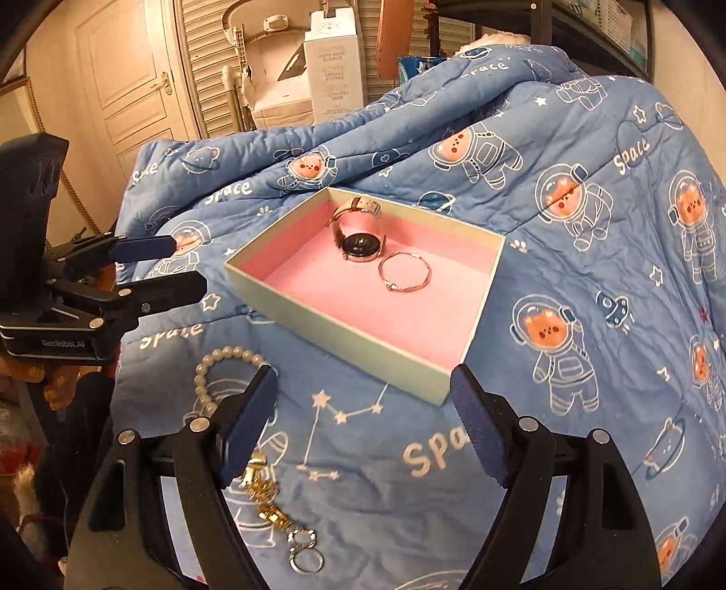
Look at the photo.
> Tell me how far it is between the pale green box at (x=344, y=336) and the watch at (x=360, y=245).
[A] 28.2 centimeters [B] 60.7 centimeters [C] 130.3 centimeters [D] 13.1 centimeters
[D]
> What's the camera depth reading for the watch at (x=360, y=245)?
[A] 43.5 centimeters [B] 27.9 centimeters
[B]
> How far does the camera sit from the pale green box at (x=344, y=336)?
[A] 47.7 centimeters [B] 28.5 centimeters [C] 79.6 centimeters [D] 17.1 centimeters
[D]
> i need the depth for the surface at (x=565, y=351)
[A] 119.3 centimeters [B] 34.7 centimeters [C] 64.3 centimeters [D] 18.7 centimeters
[D]
> Say the depth of the surface at (x=468, y=161).
[A] 64.1 centimeters [B] 97.3 centimeters [C] 42.3 centimeters [D] 27.9 centimeters
[D]
> Which is the more distant of the surface at (x=570, y=346) and the surface at (x=233, y=253)?
[A] the surface at (x=233, y=253) [B] the surface at (x=570, y=346)
[A]
> please estimate depth for the surface at (x=409, y=145)
[A] 15.7 centimeters [B] 69.9 centimeters [C] 7.4 centimeters [D] 33.1 centimeters
[D]
